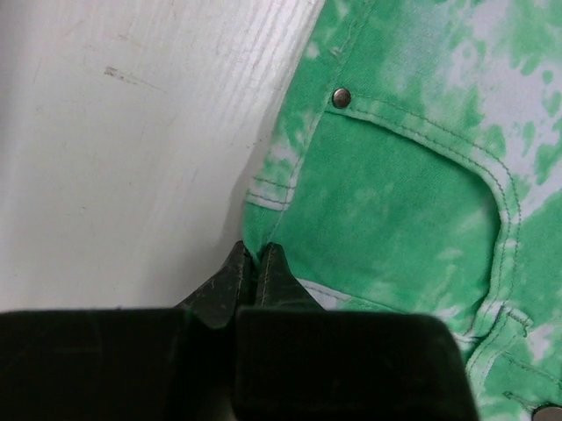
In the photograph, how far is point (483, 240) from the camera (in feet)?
0.487

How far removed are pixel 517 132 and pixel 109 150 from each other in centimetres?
16.3

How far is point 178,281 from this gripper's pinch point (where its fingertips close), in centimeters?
4.0

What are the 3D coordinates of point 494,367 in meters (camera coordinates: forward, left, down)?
(0.165, -0.107, 0.075)

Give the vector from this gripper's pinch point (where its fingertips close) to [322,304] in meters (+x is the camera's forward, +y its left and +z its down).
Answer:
(0.002, -0.027, 0.023)

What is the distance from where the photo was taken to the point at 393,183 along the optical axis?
0.459ft

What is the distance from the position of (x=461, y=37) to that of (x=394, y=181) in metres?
0.058

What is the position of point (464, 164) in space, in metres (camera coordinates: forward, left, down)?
(0.136, -0.075, -0.020)

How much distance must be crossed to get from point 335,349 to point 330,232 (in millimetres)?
113

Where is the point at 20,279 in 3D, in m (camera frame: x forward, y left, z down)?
(0.150, 0.112, 0.029)

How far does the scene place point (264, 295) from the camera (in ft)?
0.292

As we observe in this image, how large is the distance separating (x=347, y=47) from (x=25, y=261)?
16.0cm

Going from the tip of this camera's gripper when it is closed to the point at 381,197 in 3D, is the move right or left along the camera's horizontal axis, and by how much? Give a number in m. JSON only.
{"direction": "right", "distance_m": 0.049}

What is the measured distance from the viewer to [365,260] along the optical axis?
0.147m

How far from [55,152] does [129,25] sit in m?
0.058

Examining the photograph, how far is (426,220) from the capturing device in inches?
5.67

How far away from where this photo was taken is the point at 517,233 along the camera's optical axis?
146 mm

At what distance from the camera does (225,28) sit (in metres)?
0.130

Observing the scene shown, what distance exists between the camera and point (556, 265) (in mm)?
151

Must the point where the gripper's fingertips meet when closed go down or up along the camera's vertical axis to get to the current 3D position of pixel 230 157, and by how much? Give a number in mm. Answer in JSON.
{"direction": "up", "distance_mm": 40}

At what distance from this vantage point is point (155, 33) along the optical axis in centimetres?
13.0

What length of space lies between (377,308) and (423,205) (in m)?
0.049
